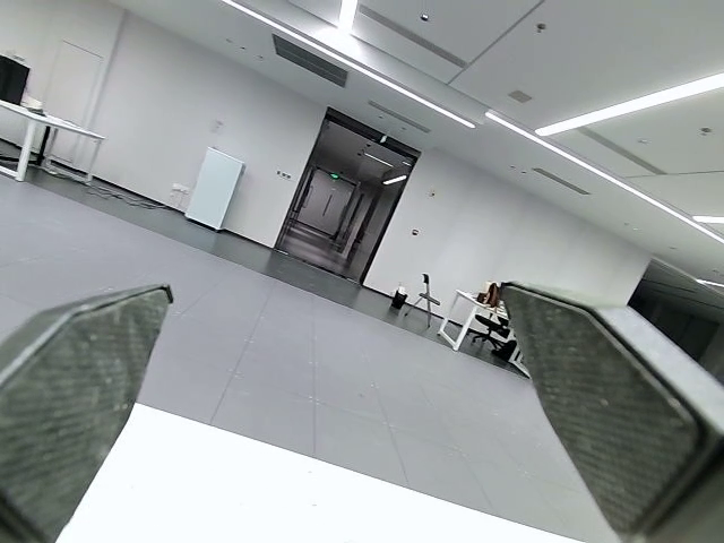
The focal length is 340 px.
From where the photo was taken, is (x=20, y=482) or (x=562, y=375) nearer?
(x=20, y=482)

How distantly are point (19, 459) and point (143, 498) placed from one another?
36.0 centimetres

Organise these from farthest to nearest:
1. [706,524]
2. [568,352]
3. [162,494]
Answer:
[162,494] → [568,352] → [706,524]

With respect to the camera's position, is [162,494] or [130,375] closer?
[130,375]

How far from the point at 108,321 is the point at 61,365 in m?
0.014

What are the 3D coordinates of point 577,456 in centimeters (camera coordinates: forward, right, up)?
(6.9, 4.4, -3.4)

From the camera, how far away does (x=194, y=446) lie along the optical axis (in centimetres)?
40.8

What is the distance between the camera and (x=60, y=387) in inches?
2.15

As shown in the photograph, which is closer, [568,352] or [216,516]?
[568,352]

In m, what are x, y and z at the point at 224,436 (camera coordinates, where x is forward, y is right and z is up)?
(0.447, -0.173, -0.197)

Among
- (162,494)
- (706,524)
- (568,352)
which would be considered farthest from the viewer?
(162,494)

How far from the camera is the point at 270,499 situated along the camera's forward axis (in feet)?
1.255

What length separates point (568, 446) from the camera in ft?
0.234

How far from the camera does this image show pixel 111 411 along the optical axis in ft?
0.227

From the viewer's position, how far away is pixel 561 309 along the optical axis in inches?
2.75

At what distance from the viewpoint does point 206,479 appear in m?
0.373

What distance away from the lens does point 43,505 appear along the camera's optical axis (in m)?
0.051

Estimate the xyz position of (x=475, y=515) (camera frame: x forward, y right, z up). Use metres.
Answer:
(0.496, 0.170, -0.333)

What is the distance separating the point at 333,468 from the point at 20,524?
0.475 metres

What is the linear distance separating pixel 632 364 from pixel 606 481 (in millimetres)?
23

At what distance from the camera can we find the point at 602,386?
0.060 m

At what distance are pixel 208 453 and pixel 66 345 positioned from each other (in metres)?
0.421
